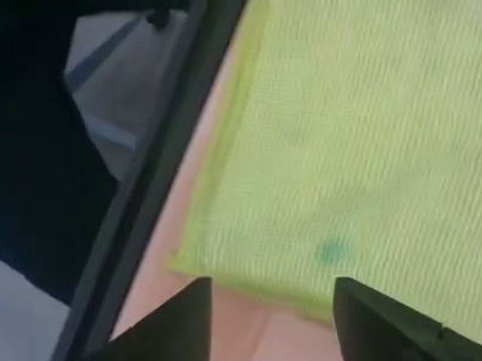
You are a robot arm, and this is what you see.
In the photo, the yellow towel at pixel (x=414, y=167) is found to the right of the gripper.
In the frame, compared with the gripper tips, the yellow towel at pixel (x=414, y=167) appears higher.
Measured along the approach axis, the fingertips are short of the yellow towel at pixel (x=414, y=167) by 4.2 centimeters.
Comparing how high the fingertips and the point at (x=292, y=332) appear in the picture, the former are higher.
